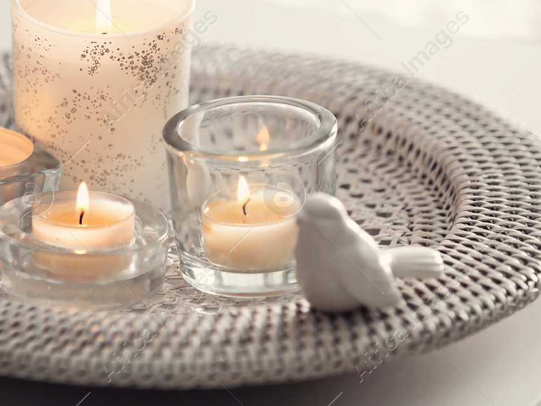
The frosted glass candle holder located at 102,69 and the spot at pixel 387,96: which of them is farther from the lens?
(1) the spot at pixel 387,96 (2) the frosted glass candle holder located at 102,69
Answer: (1) the spot at pixel 387,96
For this image, determine the depth of the ceramic bird figurine located at 351,260.
(1) 58 cm (2) 39 cm
Answer: (1) 58 cm
distance from the frosted glass candle holder located at 102,69 to the ceramic bird figurine located at 351,260?
(1) 14 cm (2) 24 cm
Answer: (1) 14 cm
What's the camera's distance to the spot at pixel 458,52?
(1) 91 cm (2) 64 cm (3) 182 cm (4) 129 cm
Answer: (1) 91 cm
Guess how far the spot at pixel 113,135 is from the lens.
(1) 68 cm (2) 31 cm
Answer: (1) 68 cm
depth from camera for the spot at pixel 397,207
(1) 41 cm (2) 70 cm (3) 204 cm (4) 120 cm
Answer: (2) 70 cm
